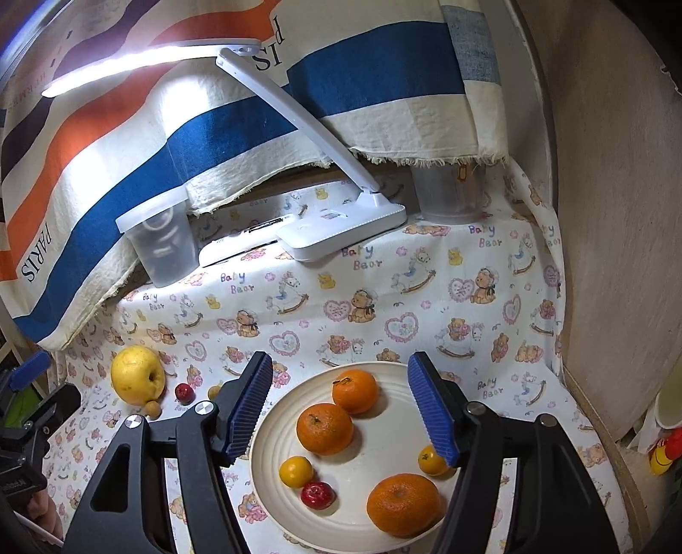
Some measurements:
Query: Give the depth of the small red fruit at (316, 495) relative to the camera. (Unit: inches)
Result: Estimated at 5.8 inches.
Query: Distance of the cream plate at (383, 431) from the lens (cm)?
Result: 20.9 centimetres.
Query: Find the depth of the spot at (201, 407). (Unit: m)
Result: Close to 0.070 metres.
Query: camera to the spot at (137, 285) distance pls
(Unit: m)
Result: Approximately 0.300 metres.
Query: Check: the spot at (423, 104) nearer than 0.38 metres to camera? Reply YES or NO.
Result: YES.
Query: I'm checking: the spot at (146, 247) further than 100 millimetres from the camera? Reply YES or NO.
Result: YES.
